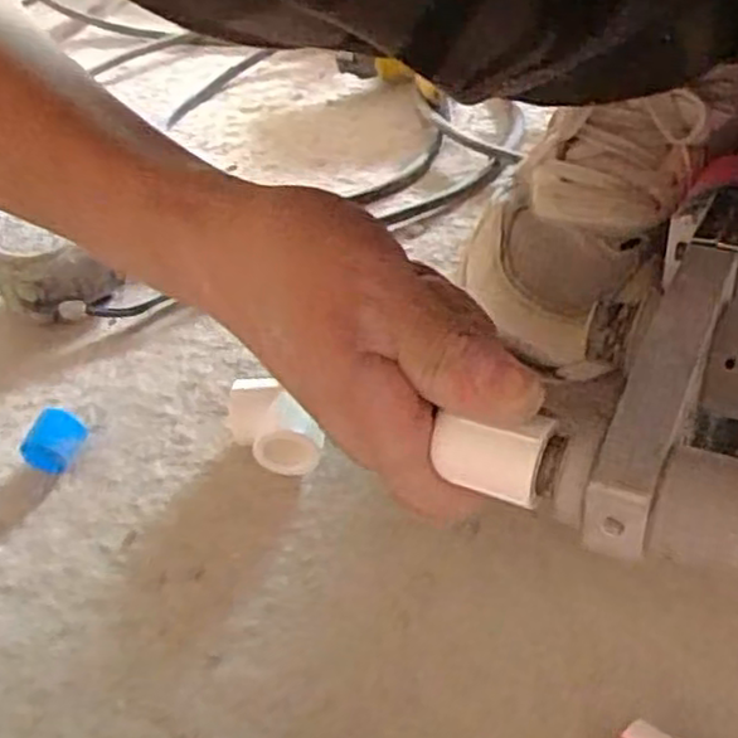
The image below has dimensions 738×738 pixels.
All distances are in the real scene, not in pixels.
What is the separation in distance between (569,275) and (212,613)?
21.1cm

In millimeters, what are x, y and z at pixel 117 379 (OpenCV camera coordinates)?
(-127, 6, 447)

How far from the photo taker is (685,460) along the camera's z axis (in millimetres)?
235

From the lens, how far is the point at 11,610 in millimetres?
346

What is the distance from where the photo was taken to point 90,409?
1.412 ft

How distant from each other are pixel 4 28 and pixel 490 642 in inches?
10.76

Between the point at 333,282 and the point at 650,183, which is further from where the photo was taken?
the point at 650,183

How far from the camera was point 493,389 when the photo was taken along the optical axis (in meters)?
0.255

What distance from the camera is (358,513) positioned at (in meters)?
0.356

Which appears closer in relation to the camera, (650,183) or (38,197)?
(38,197)

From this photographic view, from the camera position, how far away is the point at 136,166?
28.7cm

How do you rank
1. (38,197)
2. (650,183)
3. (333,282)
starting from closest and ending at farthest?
1. (333,282)
2. (38,197)
3. (650,183)

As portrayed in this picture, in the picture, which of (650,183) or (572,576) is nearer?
(572,576)

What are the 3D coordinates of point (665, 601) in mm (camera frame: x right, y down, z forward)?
(111, 87, 307)

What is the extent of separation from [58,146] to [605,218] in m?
0.235

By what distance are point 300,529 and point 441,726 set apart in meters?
0.106

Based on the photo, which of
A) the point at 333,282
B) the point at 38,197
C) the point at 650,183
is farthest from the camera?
the point at 650,183

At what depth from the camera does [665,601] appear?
0.307 metres

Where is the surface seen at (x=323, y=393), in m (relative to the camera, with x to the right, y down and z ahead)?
(-0.013, 0.008, 0.263)

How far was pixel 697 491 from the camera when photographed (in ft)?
0.750

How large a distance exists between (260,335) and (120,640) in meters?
0.140

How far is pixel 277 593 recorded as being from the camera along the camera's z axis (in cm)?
33.6

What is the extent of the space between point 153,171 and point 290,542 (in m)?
0.157
